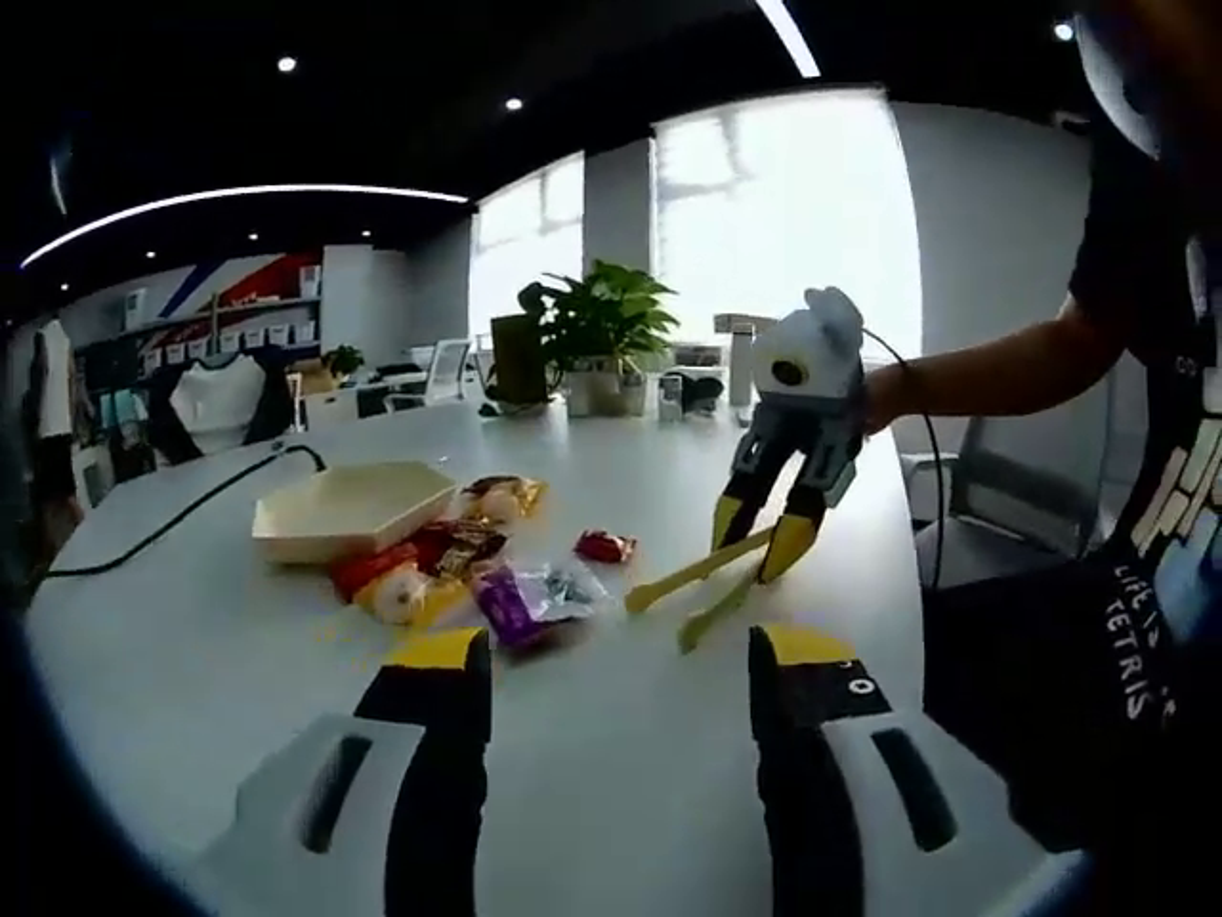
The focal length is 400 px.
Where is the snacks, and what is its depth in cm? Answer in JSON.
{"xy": [440, 564], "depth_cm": 24.5}
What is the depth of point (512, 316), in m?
1.021
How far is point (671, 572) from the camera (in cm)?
25.7
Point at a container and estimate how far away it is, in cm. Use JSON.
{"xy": [354, 507], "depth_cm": 34.1}
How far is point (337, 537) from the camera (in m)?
0.223
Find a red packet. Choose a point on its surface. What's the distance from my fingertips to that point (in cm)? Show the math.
Where the fingertips would meet: pixel (616, 608), depth ≈ 12.4 cm
Red packet: pixel (606, 549), depth ≈ 27.3 cm
Ahead = object depth - fingertip depth = 27.3 - 12.4 = 14.9 cm
Right of the fingertips ≈ -1.0 cm
Down from the fingertips ≈ 1.6 cm
Straight-line distance = sqrt(ahead^2 + right^2 + down^2) = sqrt(14.9^2 + (-1.0)^2 + 1.6^2) = 15.0 cm
